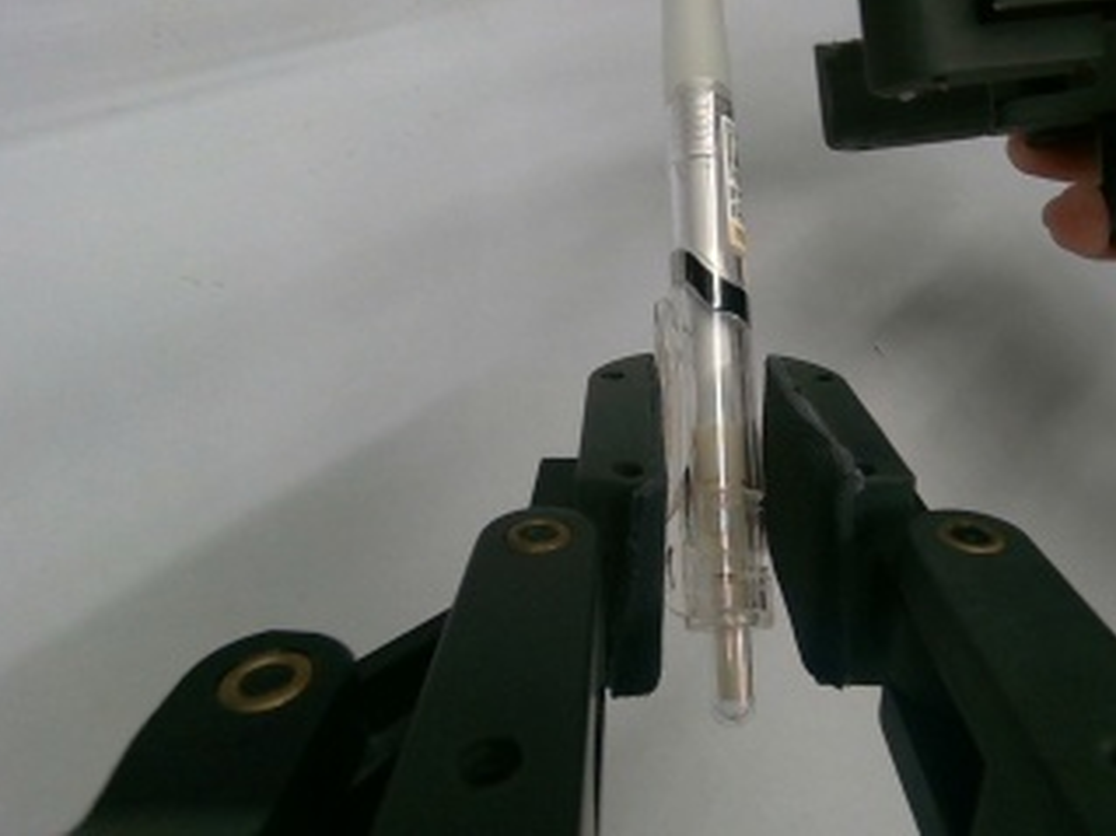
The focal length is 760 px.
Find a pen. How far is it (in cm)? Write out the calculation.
Location: (708, 400)
Edges: (659, 361), (753, 355)
Apparent size = √((753 - 659)² + (361 - 355)²) = 94 px
Real size ≈ 1.3 cm
Distance = focal length × real size / apparent size = 760 × 1.3 / 94 = 10.5 cm
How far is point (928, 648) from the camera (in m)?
0.070
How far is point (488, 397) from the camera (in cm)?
16.5
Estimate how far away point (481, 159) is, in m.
0.191
